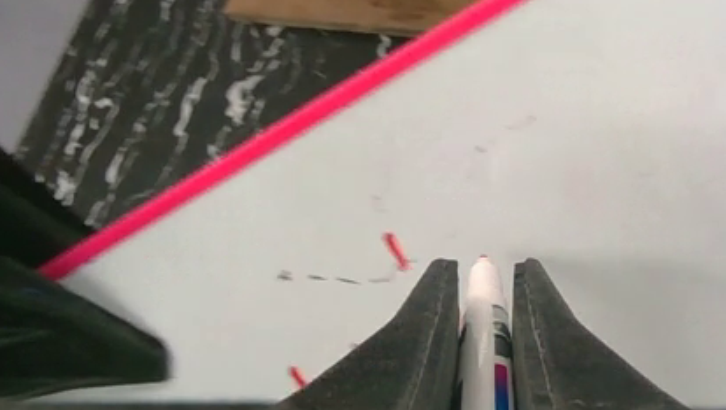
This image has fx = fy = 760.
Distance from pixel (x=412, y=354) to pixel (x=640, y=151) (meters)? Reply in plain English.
From pixel (x=640, y=151) to pixel (x=412, y=354) it is 0.139 m.
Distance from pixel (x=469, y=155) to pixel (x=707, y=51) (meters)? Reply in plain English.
From pixel (x=707, y=51) to pixel (x=469, y=155) it is 0.073 m.
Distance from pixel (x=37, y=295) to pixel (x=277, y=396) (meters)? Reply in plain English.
From pixel (x=277, y=396) to pixel (x=37, y=295) it is 0.079 m.
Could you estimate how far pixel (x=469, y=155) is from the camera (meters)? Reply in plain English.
The depth of pixel (x=469, y=155) is 0.221 m.
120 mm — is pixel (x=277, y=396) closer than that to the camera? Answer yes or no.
No.
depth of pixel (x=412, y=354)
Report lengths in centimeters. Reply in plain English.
The z-distance from the camera to pixel (x=412, y=354) is 9.7 cm.
